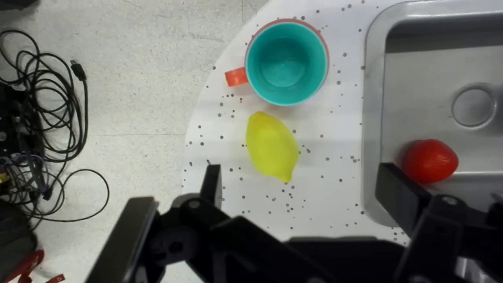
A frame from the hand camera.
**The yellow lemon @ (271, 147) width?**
My estimate is 45 mm.

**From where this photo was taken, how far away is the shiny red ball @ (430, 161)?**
The shiny red ball @ (430, 161) sits about 272 mm away.

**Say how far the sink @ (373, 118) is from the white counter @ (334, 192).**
It's about 73 mm.

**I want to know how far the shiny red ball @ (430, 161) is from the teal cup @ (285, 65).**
That's roughly 167 mm.

